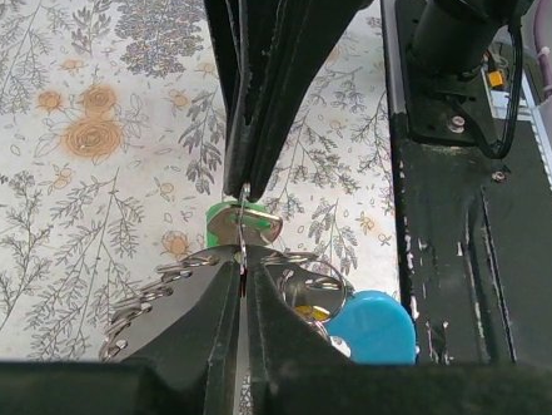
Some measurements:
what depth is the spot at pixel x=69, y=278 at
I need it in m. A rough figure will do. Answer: The spot at pixel x=69, y=278 sits about 0.30 meters away.
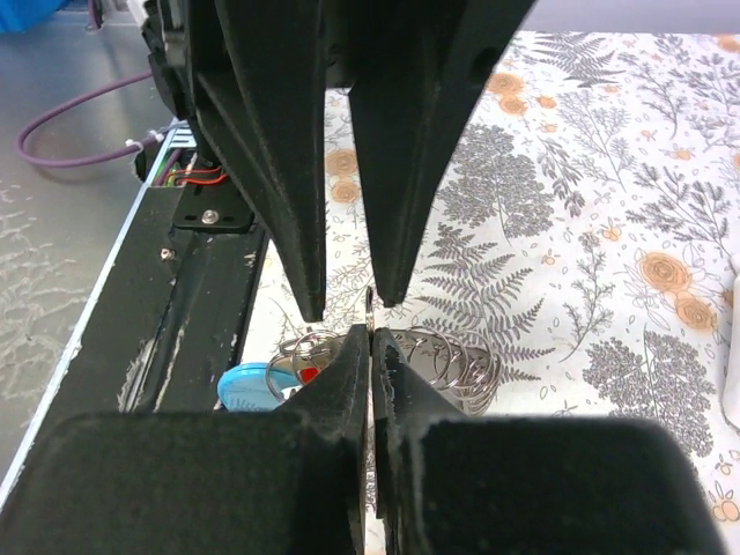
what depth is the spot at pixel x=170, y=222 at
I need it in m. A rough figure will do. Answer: The spot at pixel x=170, y=222 sits about 0.40 meters away.
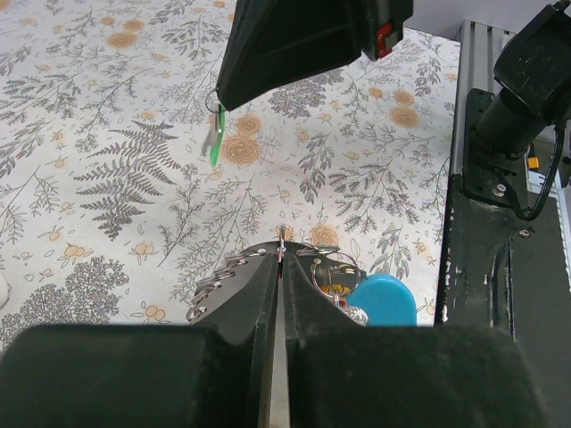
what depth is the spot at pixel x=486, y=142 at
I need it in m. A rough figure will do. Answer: The spot at pixel x=486, y=142 sits about 0.41 meters away.
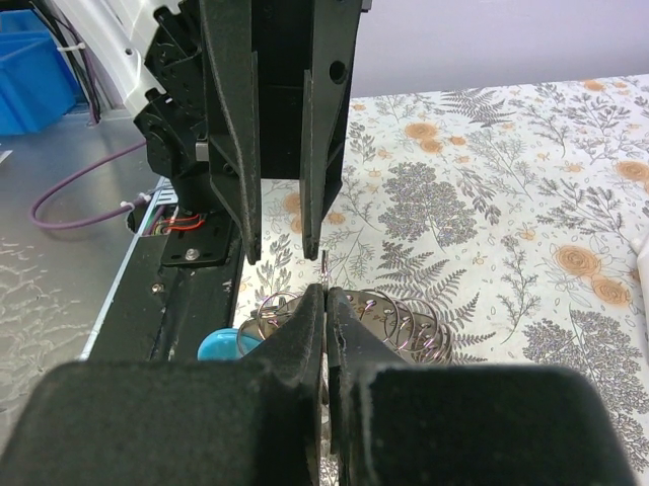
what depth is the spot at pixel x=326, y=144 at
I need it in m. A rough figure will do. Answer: The spot at pixel x=326, y=144 sits about 0.16 meters away.
